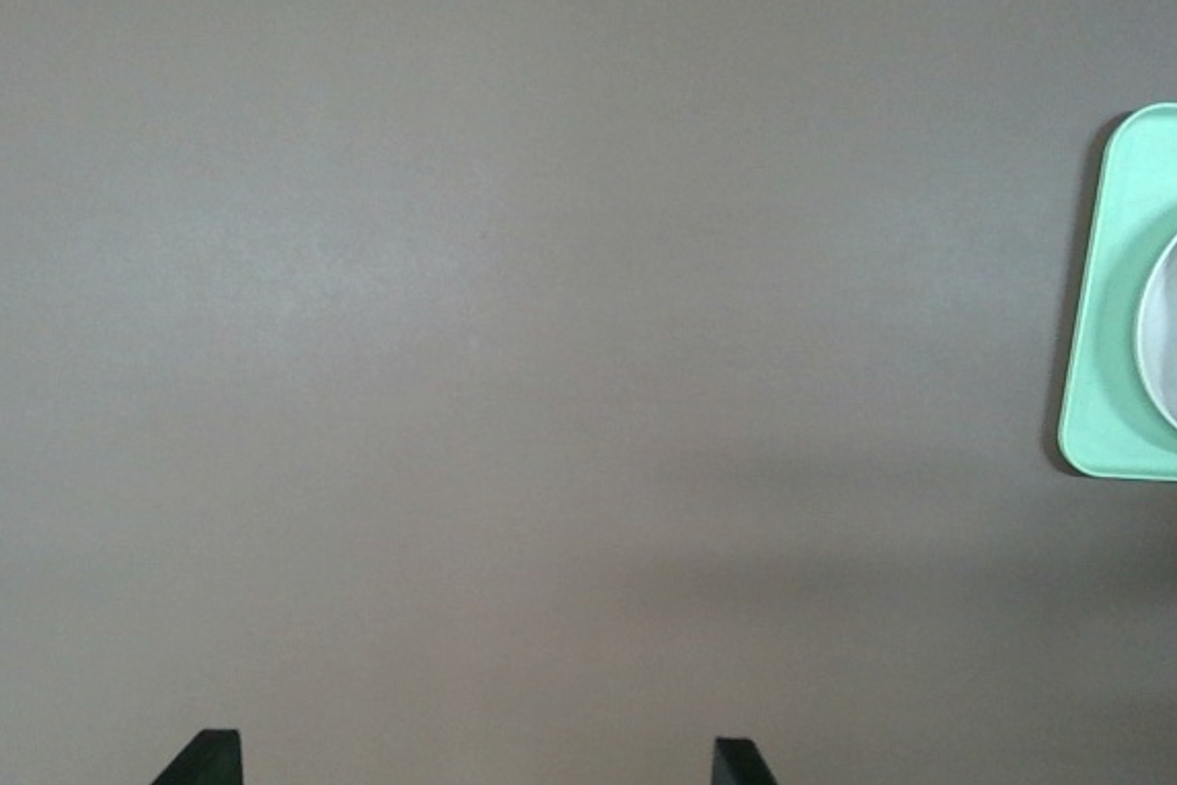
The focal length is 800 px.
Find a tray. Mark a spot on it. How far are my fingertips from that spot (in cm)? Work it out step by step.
Where the fingertips would meet: at (478, 782), depth ≈ 16.4 cm
Tray: at (1118, 436), depth ≈ 59.4 cm
Forward = object depth − fingertip depth = 59.4 − 16.4 = 43.0 cm
Right of the fingertips ≈ 45.5 cm
Down from the fingertips ≈ -9.6 cm
Distance = √(forward² + right² + down²) = √(43.0² + 45.5² + (-9.6)²) = 63.3 cm
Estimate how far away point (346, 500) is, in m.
0.62
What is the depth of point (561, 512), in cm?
61.9
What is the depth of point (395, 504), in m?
0.62
